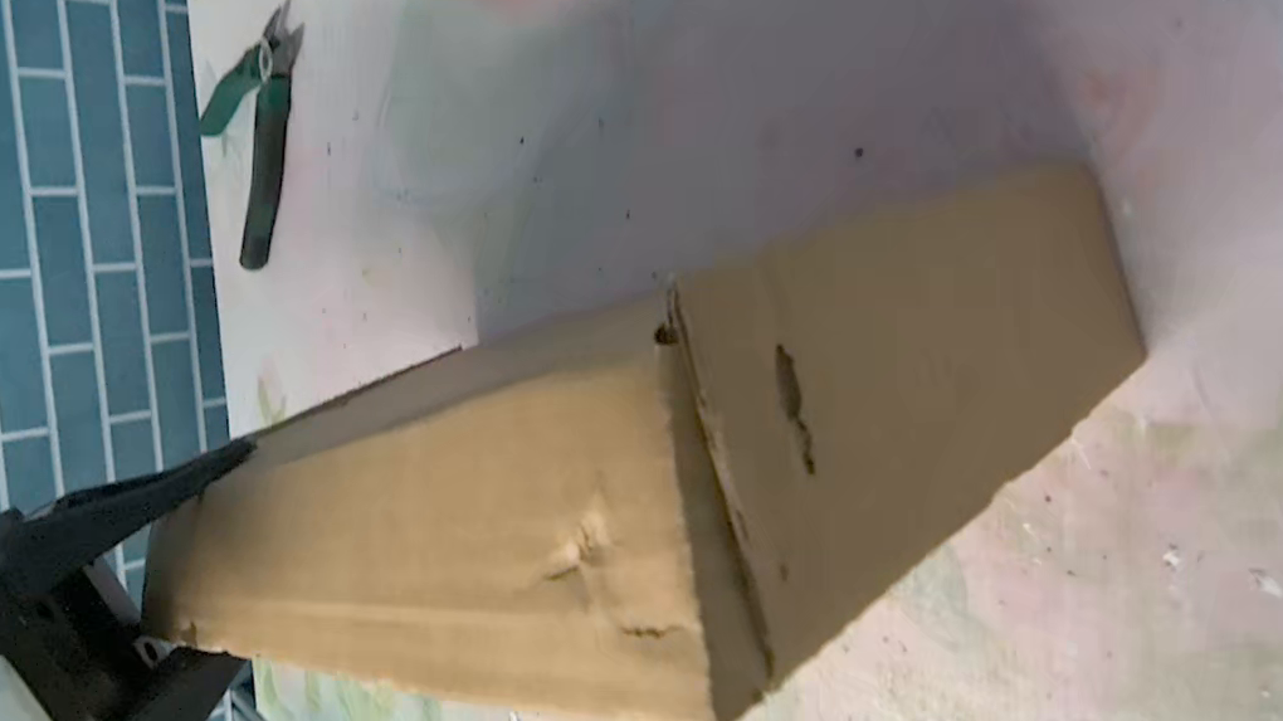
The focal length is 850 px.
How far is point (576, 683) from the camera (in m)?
0.122
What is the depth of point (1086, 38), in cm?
21.7
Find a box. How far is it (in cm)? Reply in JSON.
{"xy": [593, 521], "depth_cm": 12.0}
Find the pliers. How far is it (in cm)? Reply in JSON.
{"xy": [266, 69], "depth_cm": 58.4}
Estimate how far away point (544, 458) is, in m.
0.129
